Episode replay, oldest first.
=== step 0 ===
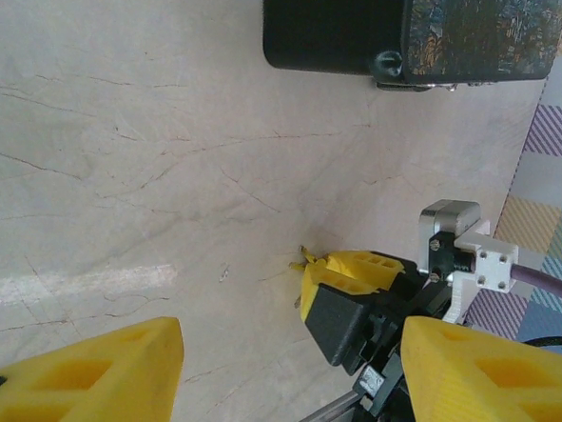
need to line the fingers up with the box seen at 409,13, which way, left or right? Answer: Measured against the claw, the box seen at 409,13 lies right.
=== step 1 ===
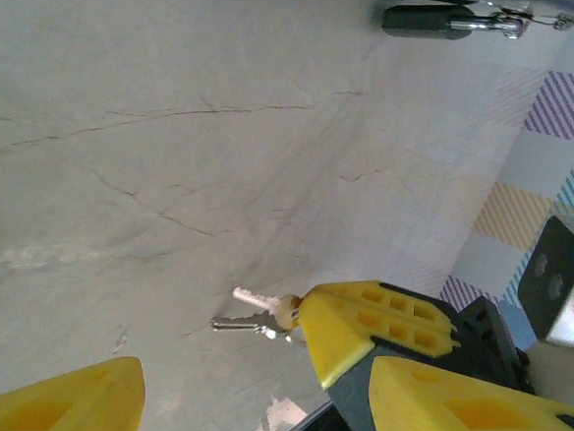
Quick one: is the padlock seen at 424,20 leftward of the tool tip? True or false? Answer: False
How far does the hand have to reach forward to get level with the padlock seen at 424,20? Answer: Along the tool axis, the padlock seen at 424,20 sits beyond the tool tip by 11 centimeters.
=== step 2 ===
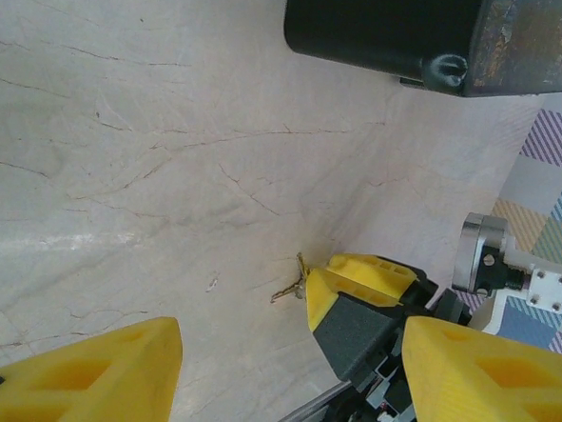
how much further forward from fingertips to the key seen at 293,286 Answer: Measured along the approach axis, the fingertips are short of the key seen at 293,286 by 14 centimeters.
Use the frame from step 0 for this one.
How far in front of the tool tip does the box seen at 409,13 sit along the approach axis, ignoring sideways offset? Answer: The box seen at 409,13 lies ahead of the gripper tips, along the gripper axis, by 9 centimeters.
